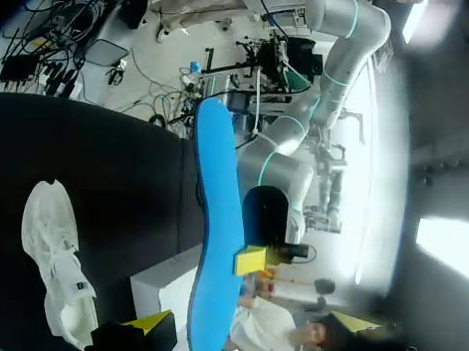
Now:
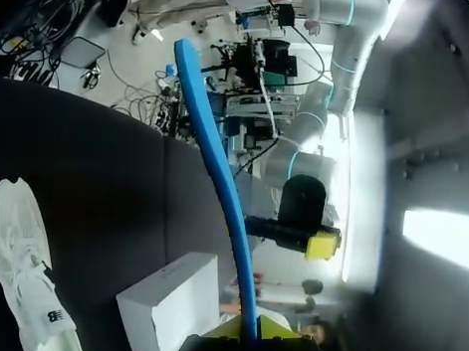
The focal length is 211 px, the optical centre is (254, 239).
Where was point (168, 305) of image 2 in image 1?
[173, 288]
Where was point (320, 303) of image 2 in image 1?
[330, 303]
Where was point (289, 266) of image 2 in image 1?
[305, 265]
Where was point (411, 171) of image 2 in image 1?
[431, 178]
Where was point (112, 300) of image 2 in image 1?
[126, 280]
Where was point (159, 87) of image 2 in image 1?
[183, 83]
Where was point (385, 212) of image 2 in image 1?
[404, 217]
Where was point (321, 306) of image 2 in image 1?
[331, 306]
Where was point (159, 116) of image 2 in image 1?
[183, 112]
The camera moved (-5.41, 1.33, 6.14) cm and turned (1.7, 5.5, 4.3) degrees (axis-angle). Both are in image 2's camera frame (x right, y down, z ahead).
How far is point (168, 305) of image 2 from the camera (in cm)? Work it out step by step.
In image 1: (173, 288)
Lens distortion: too large to triangulate
Estimated depth ≈ 40.8 cm
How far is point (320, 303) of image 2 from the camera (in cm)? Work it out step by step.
In image 1: (330, 303)
Lens distortion: too large to triangulate
Estimated depth ≈ 491.2 cm
